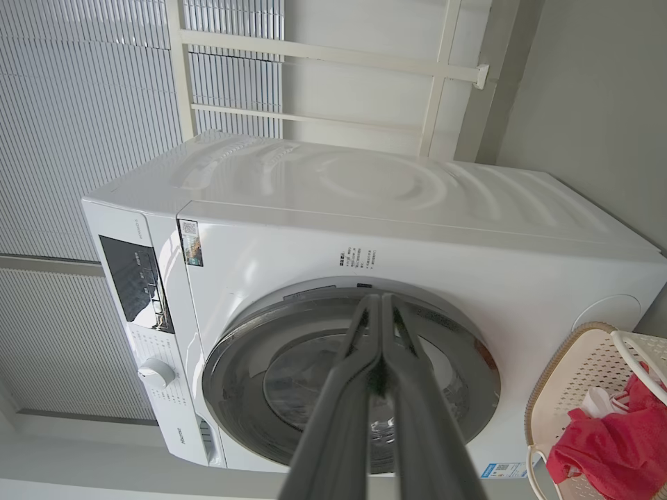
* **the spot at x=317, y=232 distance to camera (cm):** 44
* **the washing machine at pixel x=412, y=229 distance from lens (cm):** 46
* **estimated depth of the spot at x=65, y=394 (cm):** 195
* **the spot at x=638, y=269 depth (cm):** 43
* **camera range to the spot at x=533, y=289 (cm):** 45
